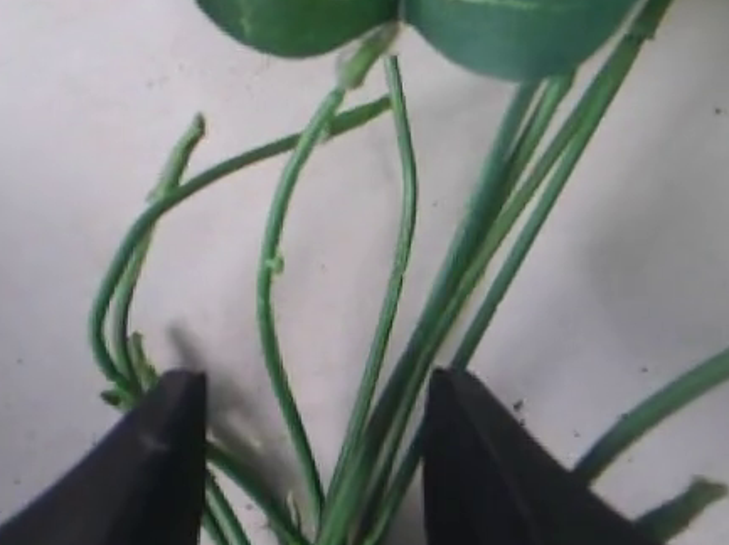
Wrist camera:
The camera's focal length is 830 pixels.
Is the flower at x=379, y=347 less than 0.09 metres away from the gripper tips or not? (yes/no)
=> Yes
